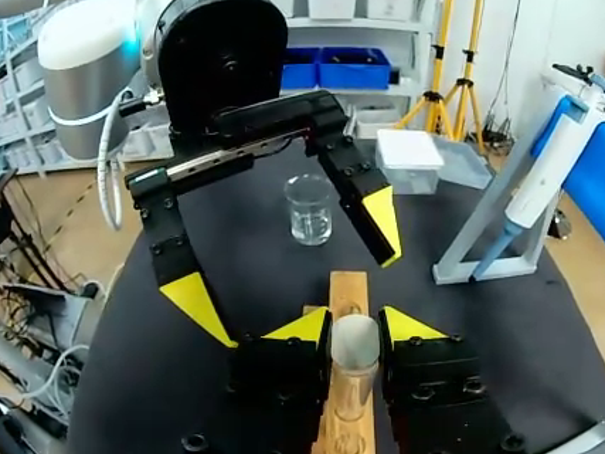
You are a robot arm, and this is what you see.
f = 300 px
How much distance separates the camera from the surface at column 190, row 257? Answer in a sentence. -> The estimated depth of the surface at column 190, row 257 from the camera is 12.7 cm.
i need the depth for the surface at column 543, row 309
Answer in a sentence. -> The surface at column 543, row 309 has a depth from the camera of 29.6 cm.
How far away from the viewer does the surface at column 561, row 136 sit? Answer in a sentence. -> The z-distance from the camera to the surface at column 561, row 136 is 15.0 cm.
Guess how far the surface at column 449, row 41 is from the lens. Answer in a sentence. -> In camera coordinates, the surface at column 449, row 41 has a depth of 168.9 cm.
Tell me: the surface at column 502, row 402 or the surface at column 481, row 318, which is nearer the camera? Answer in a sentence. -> Of the surface at column 481, row 318 and the surface at column 502, row 402, the one nearer the lens is the surface at column 502, row 402.
